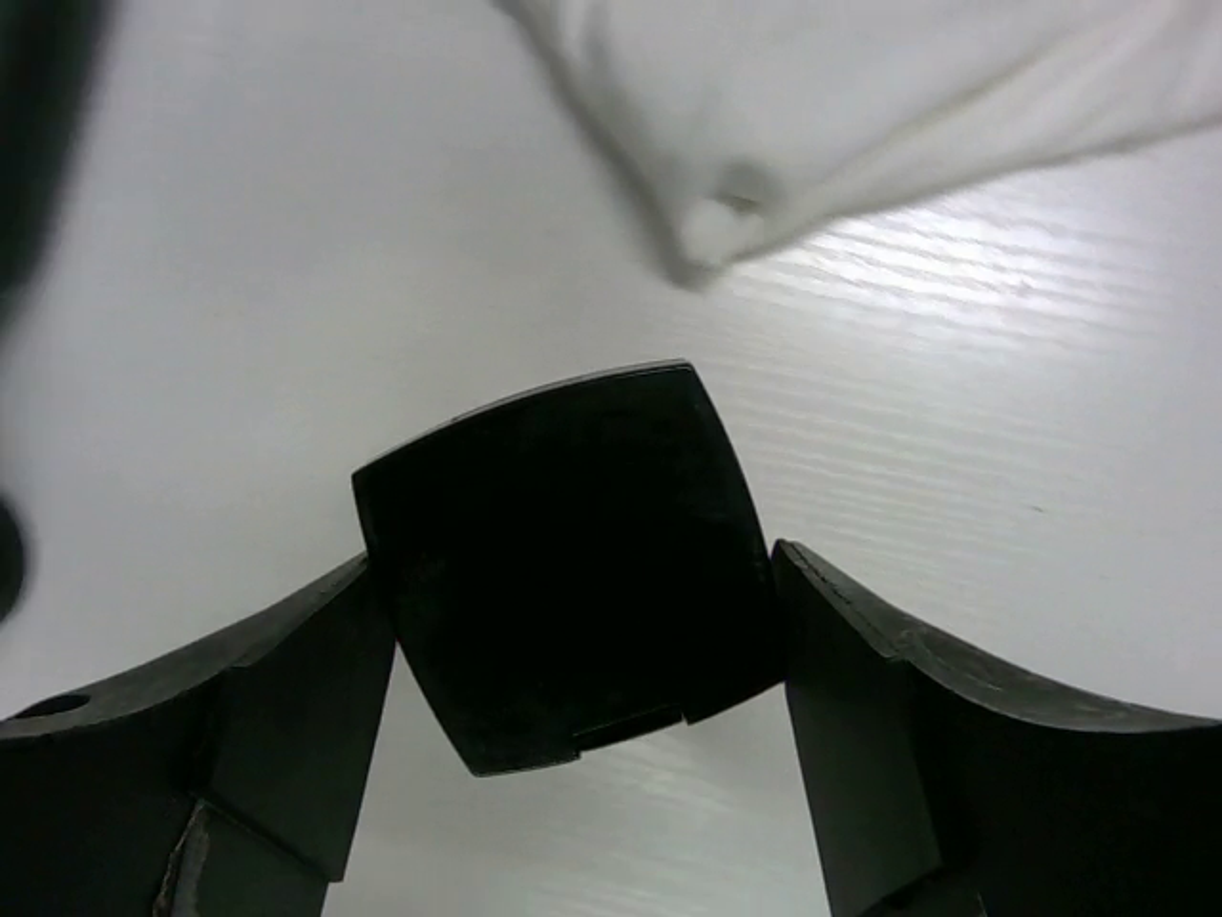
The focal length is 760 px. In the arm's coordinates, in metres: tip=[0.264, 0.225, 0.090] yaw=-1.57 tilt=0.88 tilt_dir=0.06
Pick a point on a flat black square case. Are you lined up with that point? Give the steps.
Flat black square case: pixel (571, 554)
Spot straight below the gripper: (588, 561)
Error right in the picture ≈ -0.001 m
Error up in the picture ≈ 0.004 m
Picture right, in the arm's axes = (cos(yaw), sin(yaw)) = (cos(-1.57), sin(-1.57)) = (0.001, -1.000)
Picture up, in the arm's axes = (-sin(yaw), cos(yaw)) = (1.000, 0.001)
Move = error right × picture right + error up × picture up = -0.001 × (0.001, -1.000) + 0.004 × (1.000, 0.001) = (0.004, 0.001) m
Target = tip + move = (0.264, 0.225) + (0.004, 0.001) = (0.268, 0.226) m
Length of the move = √(0.004² + 0.001²) = 0.004 m
Lined up (within 0.02 m)? 0.004 < 0.02, so yes
